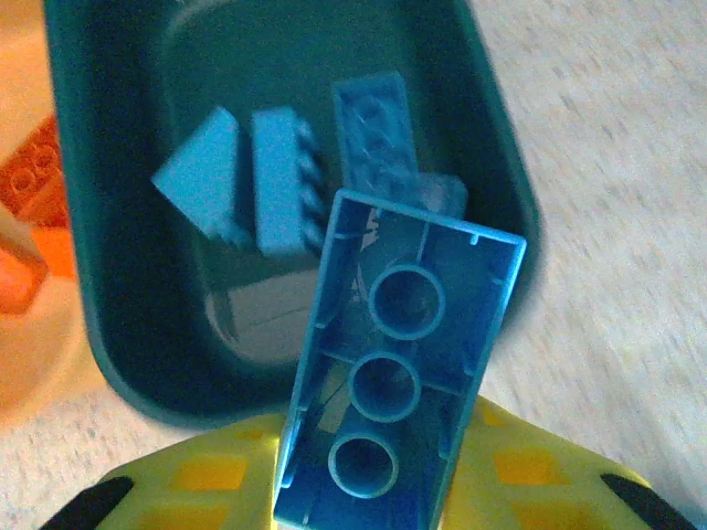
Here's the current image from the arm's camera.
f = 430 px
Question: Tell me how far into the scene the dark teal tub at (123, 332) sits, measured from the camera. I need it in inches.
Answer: 6.4 inches.

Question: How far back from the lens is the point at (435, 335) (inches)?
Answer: 3.4 inches.

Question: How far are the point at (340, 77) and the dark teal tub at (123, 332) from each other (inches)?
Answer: 6.3 inches.

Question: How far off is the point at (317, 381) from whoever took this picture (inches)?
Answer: 3.6 inches.

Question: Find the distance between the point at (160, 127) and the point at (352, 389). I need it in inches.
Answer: 8.1 inches.

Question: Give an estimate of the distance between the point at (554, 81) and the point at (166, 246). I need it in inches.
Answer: 8.2 inches.

